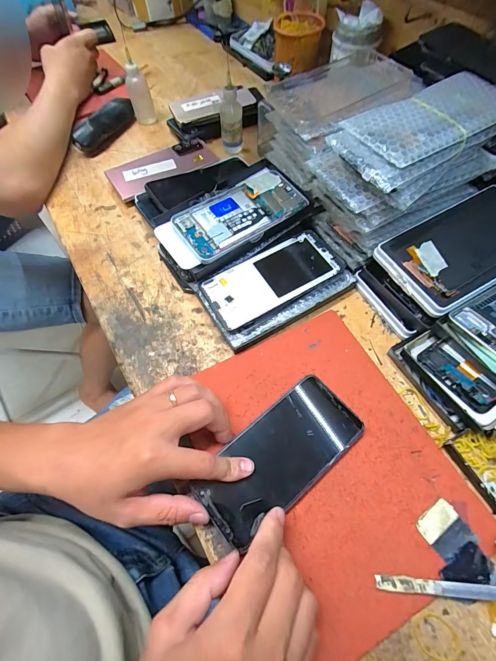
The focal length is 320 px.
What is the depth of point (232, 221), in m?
0.38
